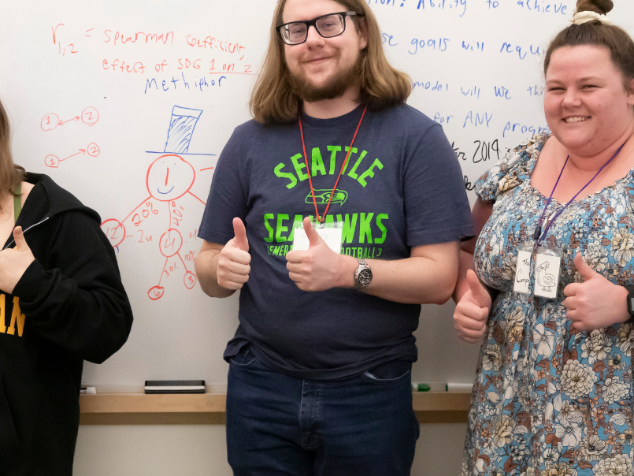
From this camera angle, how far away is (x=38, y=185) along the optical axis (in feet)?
5.48

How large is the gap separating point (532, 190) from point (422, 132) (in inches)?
11.7

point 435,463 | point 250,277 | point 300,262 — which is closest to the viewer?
point 300,262

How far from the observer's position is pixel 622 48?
1.43 metres

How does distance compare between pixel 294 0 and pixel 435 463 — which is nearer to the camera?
pixel 294 0

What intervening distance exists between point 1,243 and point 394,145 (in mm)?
1021

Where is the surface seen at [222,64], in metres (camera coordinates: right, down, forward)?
(-0.28, -0.51, 1.90)

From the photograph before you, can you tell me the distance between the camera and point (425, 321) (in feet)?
6.39

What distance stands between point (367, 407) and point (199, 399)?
605mm

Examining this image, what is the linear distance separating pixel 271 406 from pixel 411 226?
56cm

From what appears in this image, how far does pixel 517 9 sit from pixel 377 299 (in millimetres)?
1000

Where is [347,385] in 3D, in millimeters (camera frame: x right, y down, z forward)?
(73, 354, 1522)

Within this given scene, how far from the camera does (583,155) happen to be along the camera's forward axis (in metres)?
1.50

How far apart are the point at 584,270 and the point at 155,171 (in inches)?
47.9

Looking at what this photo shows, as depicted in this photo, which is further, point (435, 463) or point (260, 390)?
point (435, 463)

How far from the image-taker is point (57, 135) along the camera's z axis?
6.21 feet

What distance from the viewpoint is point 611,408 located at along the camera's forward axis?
1380 millimetres

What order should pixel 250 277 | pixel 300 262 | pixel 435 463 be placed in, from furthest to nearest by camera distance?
pixel 435 463
pixel 250 277
pixel 300 262

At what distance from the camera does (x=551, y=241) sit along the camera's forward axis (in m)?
1.42

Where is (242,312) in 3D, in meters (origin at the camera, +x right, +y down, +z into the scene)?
(-0.20, 0.20, 1.68)

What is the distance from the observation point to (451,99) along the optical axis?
76.2 inches

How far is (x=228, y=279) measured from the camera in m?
1.48
